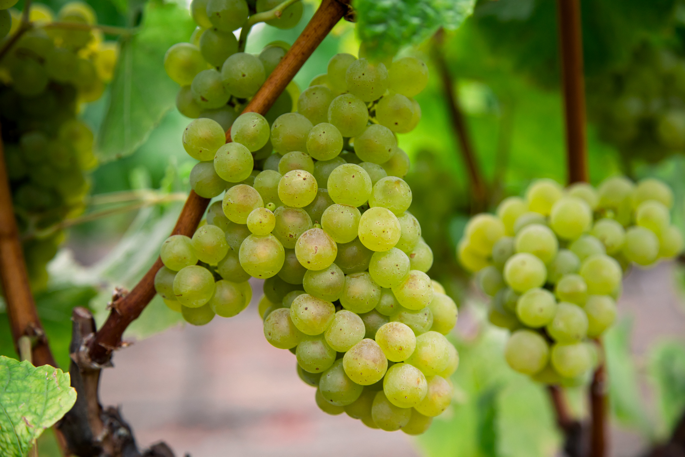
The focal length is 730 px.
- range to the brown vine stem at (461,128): 37 centimetres
